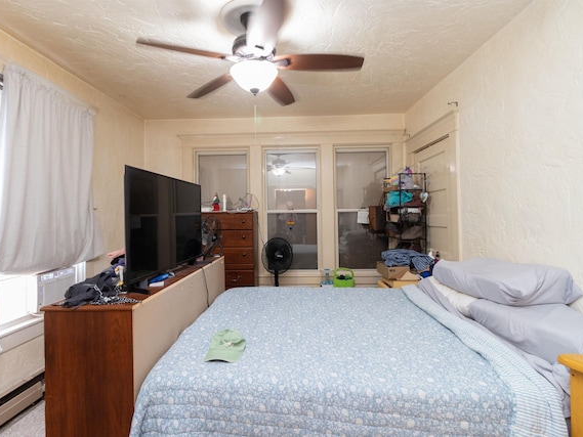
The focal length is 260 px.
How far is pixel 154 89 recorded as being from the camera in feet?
8.36

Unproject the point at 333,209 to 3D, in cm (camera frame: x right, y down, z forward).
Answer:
(55, -12, 349)

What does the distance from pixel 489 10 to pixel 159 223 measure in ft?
7.96

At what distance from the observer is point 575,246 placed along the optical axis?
1385 millimetres

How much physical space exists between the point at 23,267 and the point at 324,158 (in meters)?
3.06

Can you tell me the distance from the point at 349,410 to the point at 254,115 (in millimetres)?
3148

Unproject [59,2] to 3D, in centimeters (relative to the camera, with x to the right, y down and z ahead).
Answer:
(-135, -126, 148)

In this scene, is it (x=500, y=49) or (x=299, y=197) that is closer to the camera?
(x=500, y=49)

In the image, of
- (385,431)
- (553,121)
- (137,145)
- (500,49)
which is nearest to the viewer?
(385,431)

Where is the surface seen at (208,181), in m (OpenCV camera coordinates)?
(-1.15, -0.51, 3.57)

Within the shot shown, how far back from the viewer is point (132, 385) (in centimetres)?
110

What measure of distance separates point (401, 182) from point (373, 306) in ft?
4.99

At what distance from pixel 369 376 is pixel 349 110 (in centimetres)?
290

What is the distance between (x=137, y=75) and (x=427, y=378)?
9.68ft

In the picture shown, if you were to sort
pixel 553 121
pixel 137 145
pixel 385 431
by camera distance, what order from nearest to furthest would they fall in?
pixel 385 431
pixel 553 121
pixel 137 145

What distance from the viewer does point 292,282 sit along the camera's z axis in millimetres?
3468

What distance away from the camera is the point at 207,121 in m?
3.39

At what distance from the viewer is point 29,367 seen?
1.79 m

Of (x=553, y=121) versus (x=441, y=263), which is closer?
(x=553, y=121)

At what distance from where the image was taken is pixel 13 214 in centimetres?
164

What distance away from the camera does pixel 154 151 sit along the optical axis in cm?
342

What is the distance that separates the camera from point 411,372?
1071mm

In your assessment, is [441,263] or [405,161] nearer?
[441,263]
